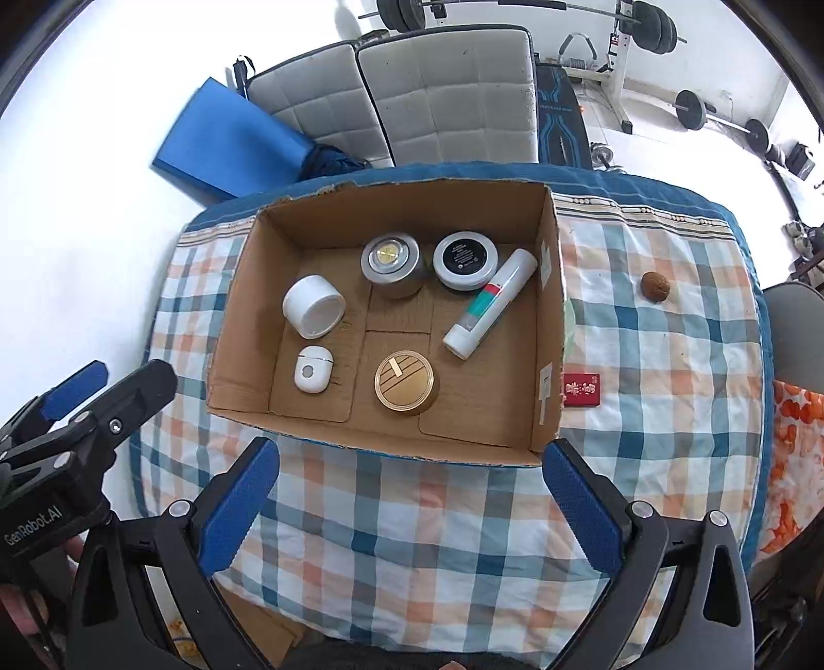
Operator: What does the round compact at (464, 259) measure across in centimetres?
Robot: 6.9
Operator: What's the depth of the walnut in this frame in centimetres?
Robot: 28.2
